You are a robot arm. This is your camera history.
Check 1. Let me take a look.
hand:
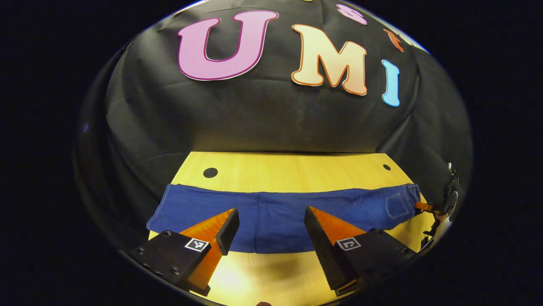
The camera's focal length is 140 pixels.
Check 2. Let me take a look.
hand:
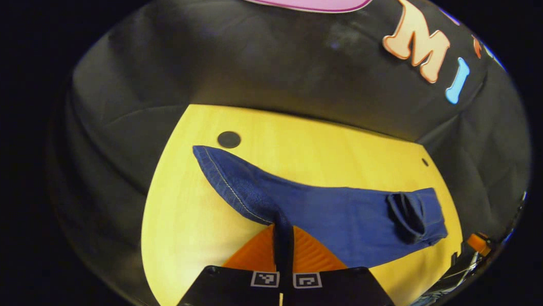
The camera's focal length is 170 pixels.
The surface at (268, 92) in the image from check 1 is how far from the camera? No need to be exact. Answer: around 15 cm
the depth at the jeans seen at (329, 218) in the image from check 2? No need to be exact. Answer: around 27 cm
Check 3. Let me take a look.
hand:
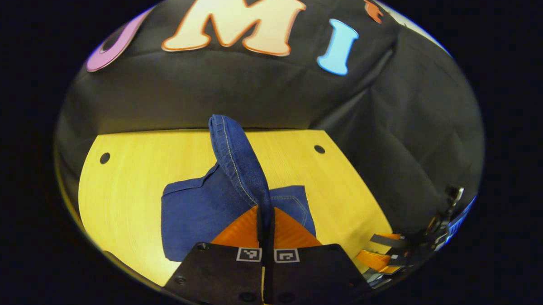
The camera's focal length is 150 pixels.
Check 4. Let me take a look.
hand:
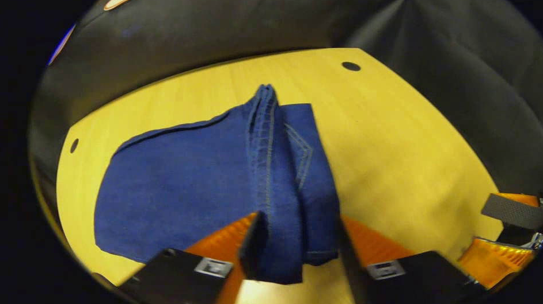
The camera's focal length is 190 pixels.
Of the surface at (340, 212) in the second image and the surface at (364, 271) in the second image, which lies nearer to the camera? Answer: the surface at (364, 271) in the second image
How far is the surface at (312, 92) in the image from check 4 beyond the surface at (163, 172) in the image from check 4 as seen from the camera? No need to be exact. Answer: around 10 cm
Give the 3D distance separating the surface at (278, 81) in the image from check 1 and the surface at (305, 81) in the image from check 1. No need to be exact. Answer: around 3 cm
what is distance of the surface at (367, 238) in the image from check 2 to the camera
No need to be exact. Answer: around 24 cm
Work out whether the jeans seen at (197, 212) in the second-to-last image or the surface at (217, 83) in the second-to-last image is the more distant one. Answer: the surface at (217, 83) in the second-to-last image
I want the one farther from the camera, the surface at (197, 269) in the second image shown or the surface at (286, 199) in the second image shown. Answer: the surface at (286, 199) in the second image shown
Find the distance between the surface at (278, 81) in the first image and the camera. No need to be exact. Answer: around 13 cm
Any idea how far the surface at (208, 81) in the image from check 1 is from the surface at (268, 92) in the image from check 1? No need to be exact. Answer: around 7 cm
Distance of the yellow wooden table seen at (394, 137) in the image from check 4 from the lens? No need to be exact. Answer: around 27 cm
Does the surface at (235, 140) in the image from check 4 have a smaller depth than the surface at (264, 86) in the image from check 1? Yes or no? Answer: no
